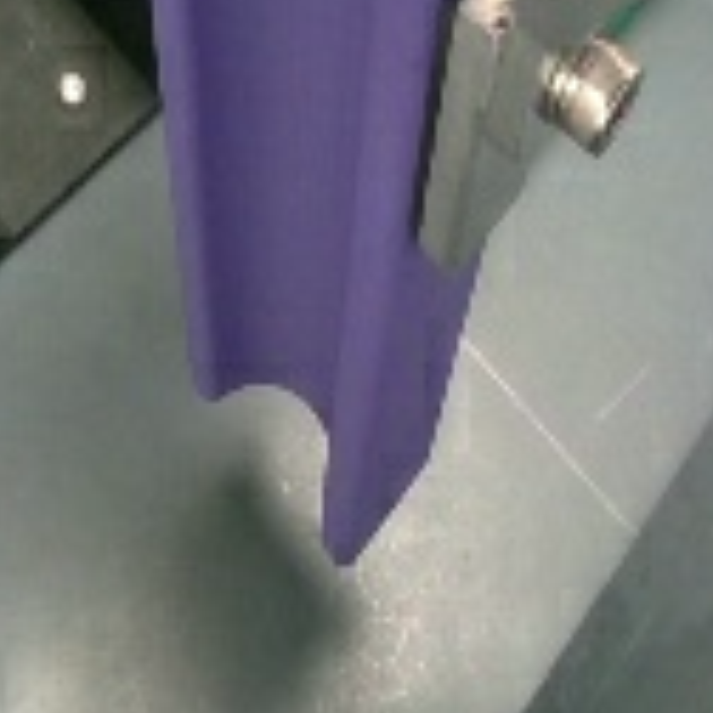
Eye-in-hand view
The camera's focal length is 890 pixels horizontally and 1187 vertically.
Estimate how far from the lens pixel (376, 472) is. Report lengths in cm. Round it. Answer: 20 centimetres.
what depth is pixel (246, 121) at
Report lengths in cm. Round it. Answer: 17 centimetres.
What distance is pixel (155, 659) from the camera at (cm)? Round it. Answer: 27 centimetres.
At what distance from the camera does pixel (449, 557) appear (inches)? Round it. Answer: 12 inches.
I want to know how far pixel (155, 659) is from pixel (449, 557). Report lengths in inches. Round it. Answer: 4 inches.
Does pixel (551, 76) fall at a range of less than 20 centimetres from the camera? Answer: Yes.
